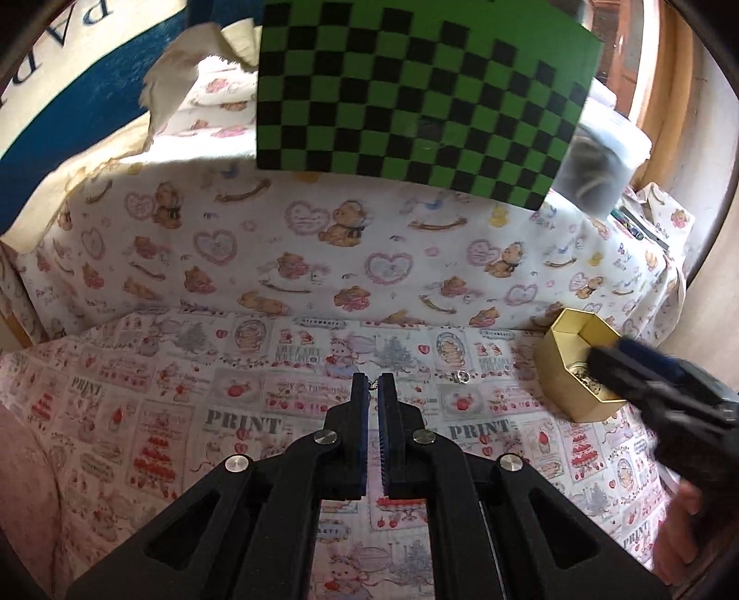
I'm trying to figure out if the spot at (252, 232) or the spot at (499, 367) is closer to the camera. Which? the spot at (252, 232)
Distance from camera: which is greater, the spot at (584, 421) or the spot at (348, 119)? the spot at (584, 421)
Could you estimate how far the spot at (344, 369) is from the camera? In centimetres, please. about 22cm
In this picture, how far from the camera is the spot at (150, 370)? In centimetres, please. about 18cm
